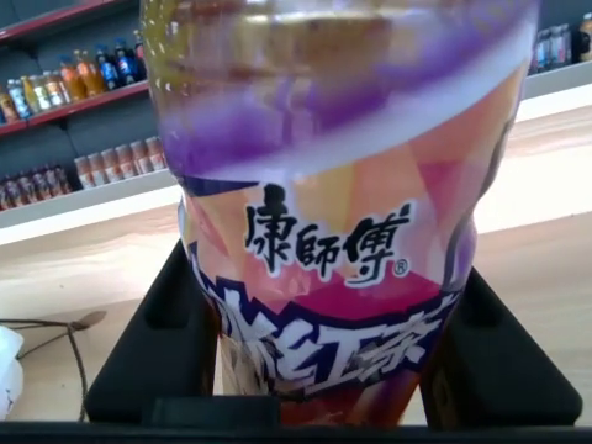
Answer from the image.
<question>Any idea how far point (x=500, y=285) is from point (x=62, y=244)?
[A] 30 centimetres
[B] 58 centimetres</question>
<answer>B</answer>
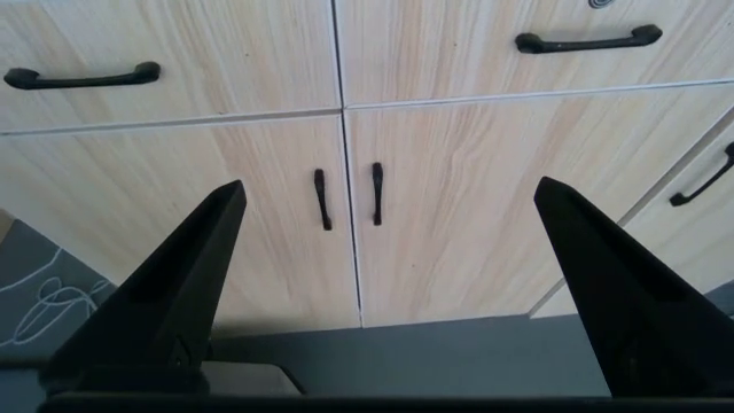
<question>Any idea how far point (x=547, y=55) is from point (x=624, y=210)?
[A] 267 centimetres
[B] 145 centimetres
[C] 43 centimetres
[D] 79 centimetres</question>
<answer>C</answer>
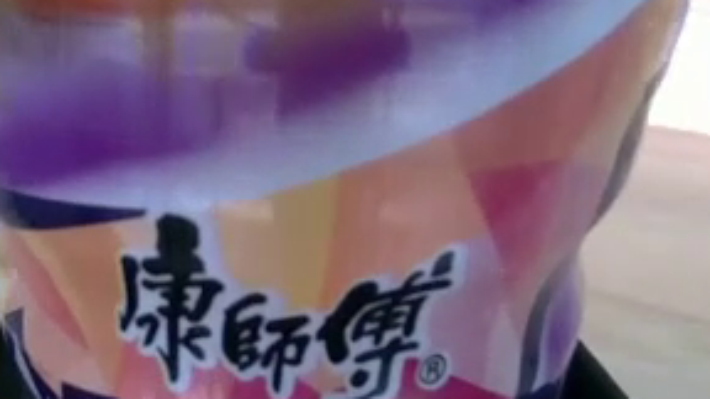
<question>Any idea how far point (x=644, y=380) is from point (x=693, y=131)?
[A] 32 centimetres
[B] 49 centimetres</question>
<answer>A</answer>
